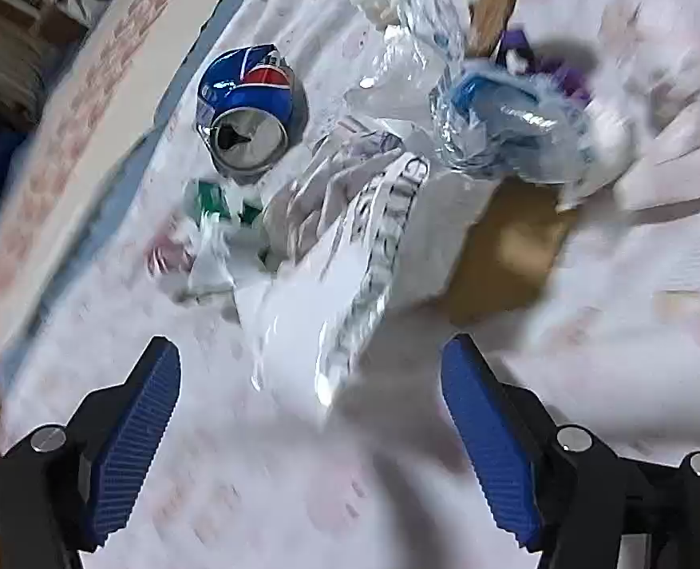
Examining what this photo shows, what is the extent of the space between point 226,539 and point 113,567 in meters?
0.093

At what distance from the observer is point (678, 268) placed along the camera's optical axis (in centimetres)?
10.9

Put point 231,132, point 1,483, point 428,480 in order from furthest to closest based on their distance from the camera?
point 231,132, point 428,480, point 1,483

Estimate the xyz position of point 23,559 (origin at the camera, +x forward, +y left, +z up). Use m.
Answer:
(0.049, 0.043, -0.040)

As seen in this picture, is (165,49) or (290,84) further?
(165,49)

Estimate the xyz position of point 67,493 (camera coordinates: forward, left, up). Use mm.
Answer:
(68, 46, -37)

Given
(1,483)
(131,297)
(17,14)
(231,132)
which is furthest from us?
(17,14)

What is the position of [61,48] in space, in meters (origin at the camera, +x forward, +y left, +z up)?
(1.631, 1.209, 0.966)

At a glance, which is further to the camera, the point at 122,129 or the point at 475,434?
the point at 122,129

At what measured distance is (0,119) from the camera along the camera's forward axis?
1.382 metres

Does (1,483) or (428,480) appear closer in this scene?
(1,483)

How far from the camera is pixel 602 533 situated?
58 mm

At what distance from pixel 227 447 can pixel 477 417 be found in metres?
0.126

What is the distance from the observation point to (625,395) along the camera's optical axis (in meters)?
0.104

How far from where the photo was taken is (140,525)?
203 mm

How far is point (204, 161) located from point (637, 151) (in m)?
0.306

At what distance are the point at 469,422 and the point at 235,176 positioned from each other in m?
0.245

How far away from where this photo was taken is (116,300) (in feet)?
1.223

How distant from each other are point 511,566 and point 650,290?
8.2 cm

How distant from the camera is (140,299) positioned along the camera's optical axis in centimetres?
34.9

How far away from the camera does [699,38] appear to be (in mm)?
133

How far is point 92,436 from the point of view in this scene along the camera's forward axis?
78 mm

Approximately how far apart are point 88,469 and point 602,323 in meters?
0.120
